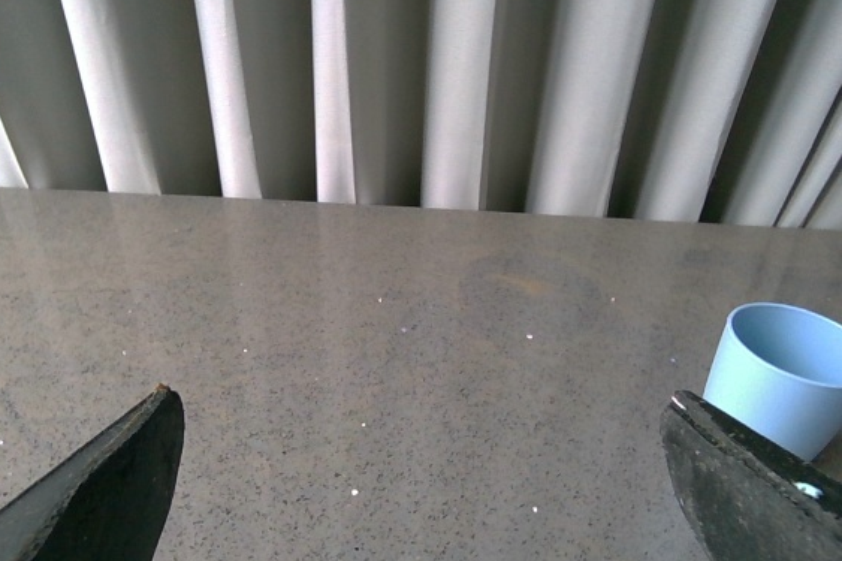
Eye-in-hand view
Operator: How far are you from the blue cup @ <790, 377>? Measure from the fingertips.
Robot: 31.6 cm
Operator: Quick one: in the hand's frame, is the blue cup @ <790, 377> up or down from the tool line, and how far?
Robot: 13.7 cm down
